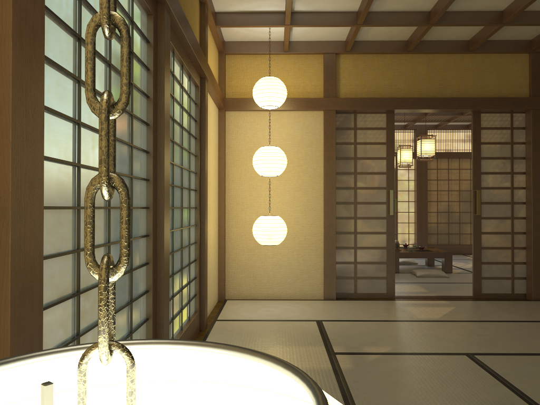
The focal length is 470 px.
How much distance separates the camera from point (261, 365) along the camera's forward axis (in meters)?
0.27

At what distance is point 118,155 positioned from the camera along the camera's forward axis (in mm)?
2075

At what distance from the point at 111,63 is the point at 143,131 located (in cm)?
54

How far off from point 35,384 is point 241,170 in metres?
5.29

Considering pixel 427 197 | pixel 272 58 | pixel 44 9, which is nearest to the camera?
pixel 44 9

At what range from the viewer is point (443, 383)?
2848mm

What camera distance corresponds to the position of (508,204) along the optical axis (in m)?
5.63

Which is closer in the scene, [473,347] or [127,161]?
[127,161]

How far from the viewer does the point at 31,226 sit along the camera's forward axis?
1.20m

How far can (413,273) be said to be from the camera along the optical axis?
7.53 meters

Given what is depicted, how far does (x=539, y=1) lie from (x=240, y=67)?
3.13 meters

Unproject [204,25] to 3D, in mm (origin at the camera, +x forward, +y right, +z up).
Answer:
(4153, -583, 1576)

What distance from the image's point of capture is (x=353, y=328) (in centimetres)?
414

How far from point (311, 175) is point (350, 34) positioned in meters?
1.63

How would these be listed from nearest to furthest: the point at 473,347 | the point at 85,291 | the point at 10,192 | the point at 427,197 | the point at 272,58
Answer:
the point at 10,192 < the point at 85,291 < the point at 473,347 < the point at 272,58 < the point at 427,197

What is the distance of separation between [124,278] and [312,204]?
3.60 metres

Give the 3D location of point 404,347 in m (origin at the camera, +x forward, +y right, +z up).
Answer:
(3.58, 1.03, -1.11)

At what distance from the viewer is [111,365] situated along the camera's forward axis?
30 centimetres

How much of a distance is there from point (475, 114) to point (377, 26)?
182 centimetres

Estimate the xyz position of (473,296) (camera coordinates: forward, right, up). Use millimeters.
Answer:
(5617, 2442, -1124)

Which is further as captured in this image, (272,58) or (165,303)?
(272,58)

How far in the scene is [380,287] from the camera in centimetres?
564

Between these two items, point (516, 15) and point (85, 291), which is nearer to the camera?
point (85, 291)
